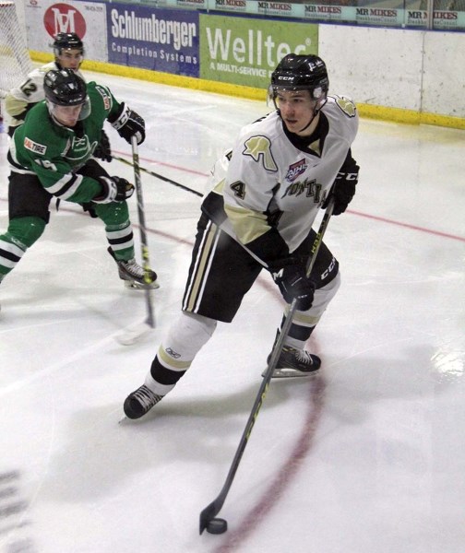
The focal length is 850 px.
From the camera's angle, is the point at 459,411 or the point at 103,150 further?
the point at 103,150

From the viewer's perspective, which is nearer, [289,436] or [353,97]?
[289,436]

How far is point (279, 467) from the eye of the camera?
8.02ft

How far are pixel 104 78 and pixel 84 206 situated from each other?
18.8 ft

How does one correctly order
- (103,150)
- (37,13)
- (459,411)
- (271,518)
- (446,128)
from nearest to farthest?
(271,518) → (459,411) → (103,150) → (446,128) → (37,13)

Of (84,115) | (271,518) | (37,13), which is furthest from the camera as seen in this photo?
(37,13)

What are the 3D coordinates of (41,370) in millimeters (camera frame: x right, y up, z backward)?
(-687, -339, -3049)

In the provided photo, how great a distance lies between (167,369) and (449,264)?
184cm

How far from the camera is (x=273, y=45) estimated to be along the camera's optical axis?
754 centimetres

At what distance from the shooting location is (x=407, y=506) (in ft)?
7.40

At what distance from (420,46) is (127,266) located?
377 centimetres

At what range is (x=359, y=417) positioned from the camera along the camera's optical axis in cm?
271

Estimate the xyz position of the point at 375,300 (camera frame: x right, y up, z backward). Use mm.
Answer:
(606, -103, -3592)

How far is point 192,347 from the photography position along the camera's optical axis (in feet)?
8.41

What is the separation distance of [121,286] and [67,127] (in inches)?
32.5

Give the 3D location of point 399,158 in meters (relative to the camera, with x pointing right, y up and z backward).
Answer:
(1.15, 0.81, -5.84)

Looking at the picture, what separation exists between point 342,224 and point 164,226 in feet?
3.15

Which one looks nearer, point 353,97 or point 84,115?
point 84,115

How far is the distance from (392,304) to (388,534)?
1523 millimetres

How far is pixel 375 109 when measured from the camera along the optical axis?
7012 mm

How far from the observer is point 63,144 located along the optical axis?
10.9 feet

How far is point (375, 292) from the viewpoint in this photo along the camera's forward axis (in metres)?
3.68

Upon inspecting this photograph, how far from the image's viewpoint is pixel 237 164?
2.29 meters
